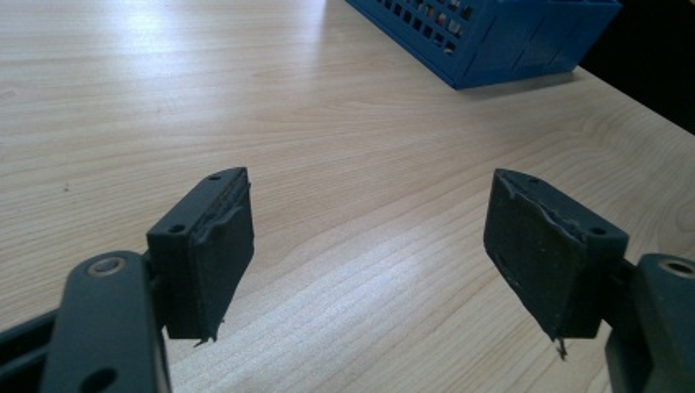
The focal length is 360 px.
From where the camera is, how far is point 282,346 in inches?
6.16

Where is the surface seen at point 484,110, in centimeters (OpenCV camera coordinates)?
(13.6, -8.4, 34.7)

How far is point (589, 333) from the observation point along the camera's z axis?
77mm

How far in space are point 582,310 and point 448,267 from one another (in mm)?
134

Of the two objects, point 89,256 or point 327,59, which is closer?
point 89,256

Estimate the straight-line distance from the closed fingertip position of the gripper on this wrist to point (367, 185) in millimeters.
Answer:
125

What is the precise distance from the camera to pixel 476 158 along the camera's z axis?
0.949 feet

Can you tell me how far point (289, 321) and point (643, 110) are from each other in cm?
52.4

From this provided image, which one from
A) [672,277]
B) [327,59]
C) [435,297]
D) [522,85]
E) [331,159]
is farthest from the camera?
[522,85]

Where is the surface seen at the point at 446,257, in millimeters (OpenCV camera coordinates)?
(60, 37, 212)

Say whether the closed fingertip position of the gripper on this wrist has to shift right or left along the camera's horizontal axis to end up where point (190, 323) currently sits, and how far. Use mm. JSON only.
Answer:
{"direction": "left", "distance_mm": 44}

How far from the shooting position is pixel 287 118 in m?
0.27

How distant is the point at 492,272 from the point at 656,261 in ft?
0.50

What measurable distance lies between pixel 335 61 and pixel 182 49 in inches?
5.30

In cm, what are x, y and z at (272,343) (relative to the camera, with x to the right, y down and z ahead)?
(-3.2, 6.5, 15.6)

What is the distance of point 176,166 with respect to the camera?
21.0 cm

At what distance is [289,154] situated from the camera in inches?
9.42

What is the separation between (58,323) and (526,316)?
20.8 centimetres

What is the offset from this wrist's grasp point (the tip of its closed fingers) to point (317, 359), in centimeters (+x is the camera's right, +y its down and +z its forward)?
(-2.3, 6.6, 4.3)

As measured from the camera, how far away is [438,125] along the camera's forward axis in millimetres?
309

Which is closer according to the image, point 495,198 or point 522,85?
point 495,198

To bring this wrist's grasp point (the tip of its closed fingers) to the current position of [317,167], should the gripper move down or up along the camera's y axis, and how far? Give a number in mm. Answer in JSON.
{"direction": "up", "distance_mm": 25}

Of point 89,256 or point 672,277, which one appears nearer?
point 672,277

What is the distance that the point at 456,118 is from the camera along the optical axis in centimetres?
32.3

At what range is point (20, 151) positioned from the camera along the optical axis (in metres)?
0.19

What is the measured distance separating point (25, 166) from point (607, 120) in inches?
20.47

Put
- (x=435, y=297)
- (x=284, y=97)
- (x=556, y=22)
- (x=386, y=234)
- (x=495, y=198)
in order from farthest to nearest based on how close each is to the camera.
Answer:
1. (x=556, y=22)
2. (x=284, y=97)
3. (x=386, y=234)
4. (x=435, y=297)
5. (x=495, y=198)
